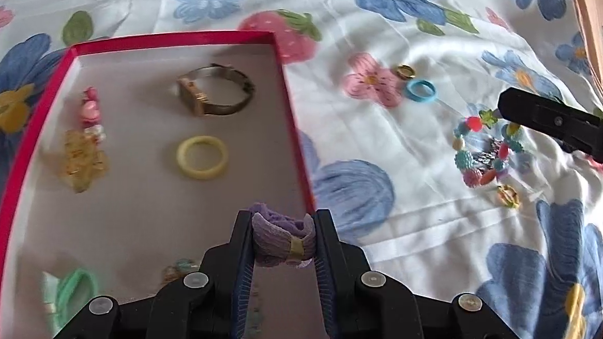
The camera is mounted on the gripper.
Question: On the screen, to get to the watch near (196, 101), which vertical direction does the red-rimmed box near (145, 215) need to take?
[1] down
[2] up
Answer: 2

Question: Does the watch near (196, 101) come in wider than 4.3 cm?
[1] Yes
[2] No
Answer: 1

Question: Give the horizontal direction the red-rimmed box near (145, 215) has to move in to be centred in the image.
[1] left
[2] right
Answer: 2

Question: State which way the watch near (196, 101) must move sideways for it to be horizontally centred in the photo.
[1] right
[2] left
Answer: 1

